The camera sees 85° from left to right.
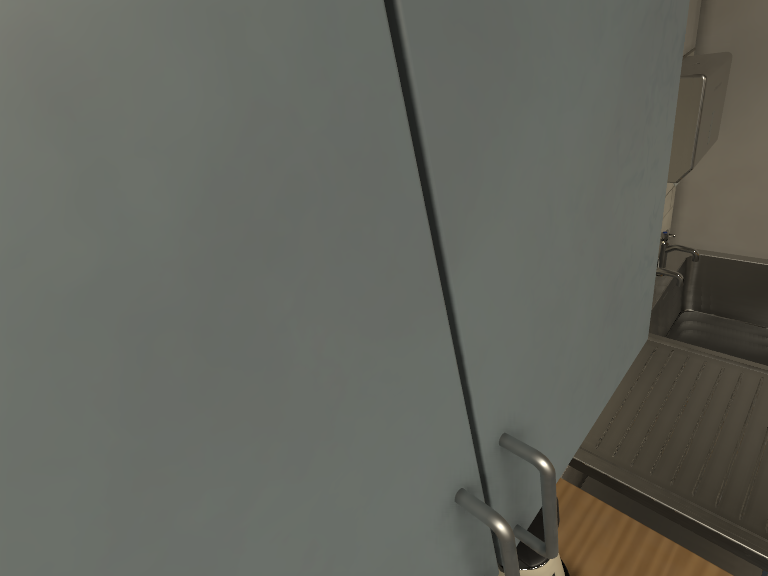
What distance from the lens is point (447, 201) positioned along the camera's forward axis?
0.748 ft

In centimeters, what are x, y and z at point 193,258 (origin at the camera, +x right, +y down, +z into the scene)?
(-6.5, -1.0, 14.2)

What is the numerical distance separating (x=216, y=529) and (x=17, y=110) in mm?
164

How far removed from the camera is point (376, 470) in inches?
9.55

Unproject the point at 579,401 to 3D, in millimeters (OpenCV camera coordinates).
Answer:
(225, 131, 480)

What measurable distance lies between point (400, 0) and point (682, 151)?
1538 mm

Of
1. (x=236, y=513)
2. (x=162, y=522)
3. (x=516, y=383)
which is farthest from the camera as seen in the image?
(x=516, y=383)

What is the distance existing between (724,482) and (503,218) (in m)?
1.165

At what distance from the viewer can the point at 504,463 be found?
1.219ft

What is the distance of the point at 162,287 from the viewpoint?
137mm

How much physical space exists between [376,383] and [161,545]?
0.114 m

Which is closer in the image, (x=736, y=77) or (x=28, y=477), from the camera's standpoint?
(x=28, y=477)

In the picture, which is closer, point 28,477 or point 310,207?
point 28,477

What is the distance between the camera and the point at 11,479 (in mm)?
121

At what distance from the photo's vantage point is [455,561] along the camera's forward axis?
350mm

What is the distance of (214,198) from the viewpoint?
142mm

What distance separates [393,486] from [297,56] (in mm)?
237

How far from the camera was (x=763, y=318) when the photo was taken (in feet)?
5.521

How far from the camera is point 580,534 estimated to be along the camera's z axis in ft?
3.285

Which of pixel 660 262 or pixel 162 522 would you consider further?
pixel 660 262

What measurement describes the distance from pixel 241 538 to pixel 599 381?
0.468 meters

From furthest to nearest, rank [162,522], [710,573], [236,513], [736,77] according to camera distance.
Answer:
[736,77] → [710,573] → [236,513] → [162,522]

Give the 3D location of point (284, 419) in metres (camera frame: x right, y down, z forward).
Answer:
(-0.044, 0.059, 0.186)
